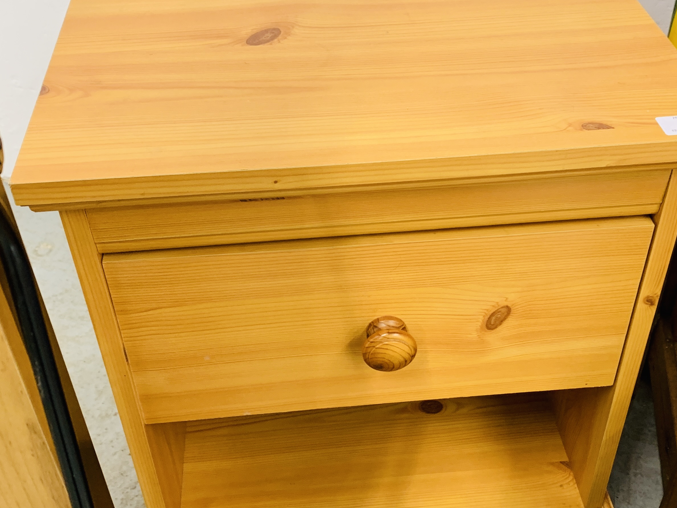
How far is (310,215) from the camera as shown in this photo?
0.58m

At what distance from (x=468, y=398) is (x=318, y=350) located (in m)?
0.38

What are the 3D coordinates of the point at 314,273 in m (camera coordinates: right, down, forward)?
(-0.02, 0.02, 0.61)

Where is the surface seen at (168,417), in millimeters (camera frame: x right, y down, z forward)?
(-144, 140, 688)

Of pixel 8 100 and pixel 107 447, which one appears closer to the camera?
pixel 107 447

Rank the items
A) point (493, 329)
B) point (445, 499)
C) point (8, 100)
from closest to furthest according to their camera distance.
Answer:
point (493, 329) < point (445, 499) < point (8, 100)

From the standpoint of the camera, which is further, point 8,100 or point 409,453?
point 8,100

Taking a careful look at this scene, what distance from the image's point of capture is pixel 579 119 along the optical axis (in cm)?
56

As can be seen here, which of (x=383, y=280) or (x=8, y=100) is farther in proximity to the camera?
(x=8, y=100)

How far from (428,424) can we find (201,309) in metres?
0.43

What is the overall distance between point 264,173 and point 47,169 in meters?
0.14

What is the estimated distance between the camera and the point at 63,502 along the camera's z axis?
457 mm

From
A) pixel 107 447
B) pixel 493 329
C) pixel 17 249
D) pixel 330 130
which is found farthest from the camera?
pixel 107 447

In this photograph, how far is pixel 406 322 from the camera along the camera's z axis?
2.09 feet

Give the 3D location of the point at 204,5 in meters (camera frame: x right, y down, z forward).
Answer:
(-0.12, -0.22, 0.71)

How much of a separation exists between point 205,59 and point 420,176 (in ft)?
0.70

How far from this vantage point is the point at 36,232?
1.50 m

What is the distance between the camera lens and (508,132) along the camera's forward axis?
1.79 feet

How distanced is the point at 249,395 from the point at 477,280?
0.71 ft

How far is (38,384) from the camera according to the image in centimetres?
40

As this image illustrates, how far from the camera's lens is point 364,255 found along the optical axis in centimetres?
60

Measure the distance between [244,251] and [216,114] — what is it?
0.10 metres

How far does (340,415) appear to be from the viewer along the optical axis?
97 cm
